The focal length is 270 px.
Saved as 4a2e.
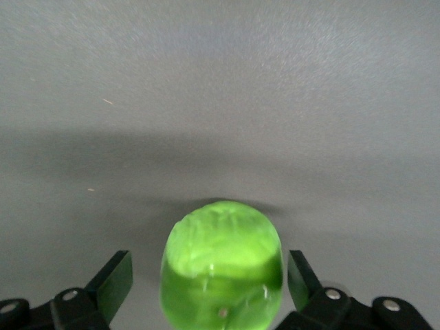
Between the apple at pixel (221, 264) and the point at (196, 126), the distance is 8.2 cm.
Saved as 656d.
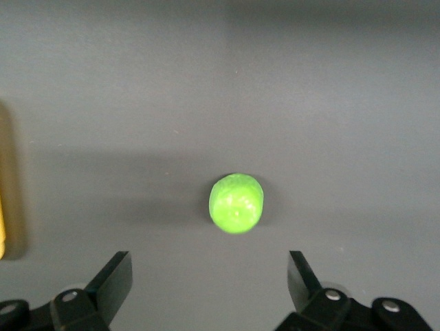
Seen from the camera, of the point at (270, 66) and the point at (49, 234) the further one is the point at (49, 234).
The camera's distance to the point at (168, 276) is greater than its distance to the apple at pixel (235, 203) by 9.8 cm.
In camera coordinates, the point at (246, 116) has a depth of 36.0 cm.
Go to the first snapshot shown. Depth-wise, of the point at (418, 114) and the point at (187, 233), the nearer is the point at (187, 233).
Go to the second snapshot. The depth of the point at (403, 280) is 40.4 cm.
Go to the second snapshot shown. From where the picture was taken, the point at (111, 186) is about 39.0 cm away.
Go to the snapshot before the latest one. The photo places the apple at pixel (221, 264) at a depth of 12.3 cm.
